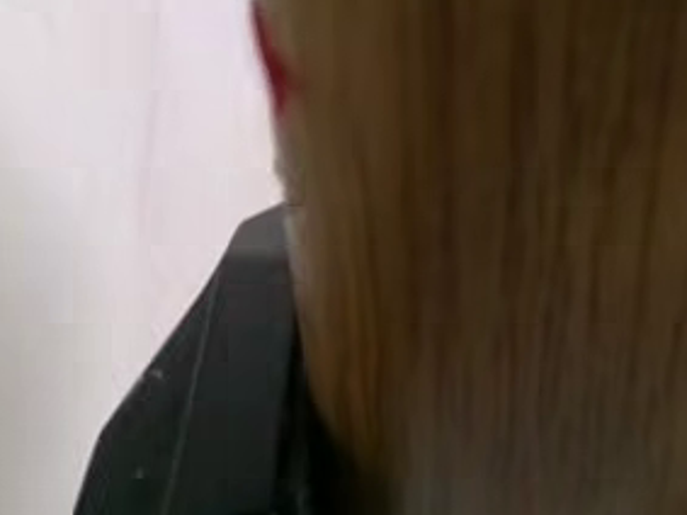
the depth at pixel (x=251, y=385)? 2.5 in.
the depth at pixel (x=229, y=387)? 2.6 in.
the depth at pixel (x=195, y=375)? 2.6 in.
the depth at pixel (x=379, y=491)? 2.6 in.
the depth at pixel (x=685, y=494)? 2.5 in.
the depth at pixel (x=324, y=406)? 2.6 in.
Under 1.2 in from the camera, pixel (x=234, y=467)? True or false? False.
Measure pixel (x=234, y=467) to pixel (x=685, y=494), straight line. 1.1 in.
